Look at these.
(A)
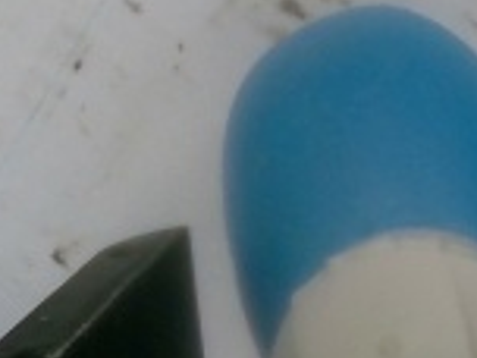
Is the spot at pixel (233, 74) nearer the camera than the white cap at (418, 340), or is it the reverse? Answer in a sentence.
It looks like the white cap at (418, 340) is nearer.
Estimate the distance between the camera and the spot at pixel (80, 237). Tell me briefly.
Estimated at 290 mm.
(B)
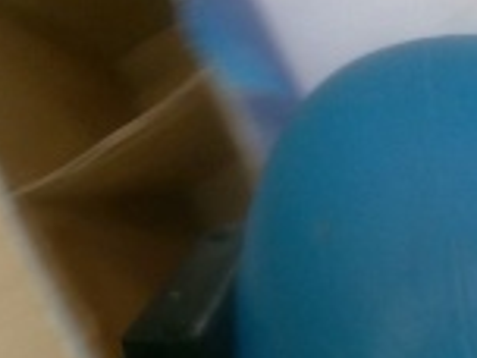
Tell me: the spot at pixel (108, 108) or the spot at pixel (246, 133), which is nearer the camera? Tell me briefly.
The spot at pixel (246, 133), I think.
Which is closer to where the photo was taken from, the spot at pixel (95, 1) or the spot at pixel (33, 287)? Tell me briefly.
The spot at pixel (95, 1), it seems.
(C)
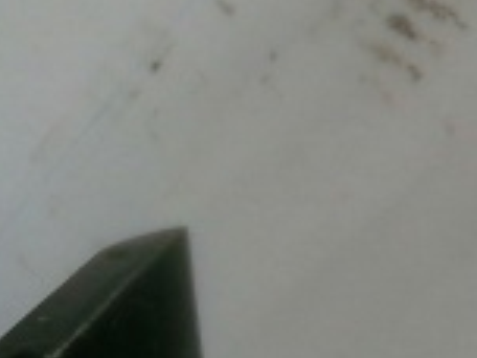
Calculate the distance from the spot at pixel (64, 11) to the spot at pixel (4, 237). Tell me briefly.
About 84 mm.
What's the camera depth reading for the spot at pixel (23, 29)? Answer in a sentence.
That's 267 mm.
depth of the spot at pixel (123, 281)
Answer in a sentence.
I'd estimate 89 mm.
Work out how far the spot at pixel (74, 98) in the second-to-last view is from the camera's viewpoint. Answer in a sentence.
Its depth is about 384 mm.
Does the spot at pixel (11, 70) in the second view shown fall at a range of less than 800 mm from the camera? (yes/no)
yes
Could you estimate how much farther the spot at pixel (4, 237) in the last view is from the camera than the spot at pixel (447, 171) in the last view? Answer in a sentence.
The spot at pixel (4, 237) in the last view sits 51 mm further back.
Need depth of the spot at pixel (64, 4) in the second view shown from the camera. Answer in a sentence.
I'd estimate 380 mm.
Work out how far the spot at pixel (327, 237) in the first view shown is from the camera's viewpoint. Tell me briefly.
Approximately 78 mm.
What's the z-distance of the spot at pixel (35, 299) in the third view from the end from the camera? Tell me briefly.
Roughly 298 mm from the viewpoint.
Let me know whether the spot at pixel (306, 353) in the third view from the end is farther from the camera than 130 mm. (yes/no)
no
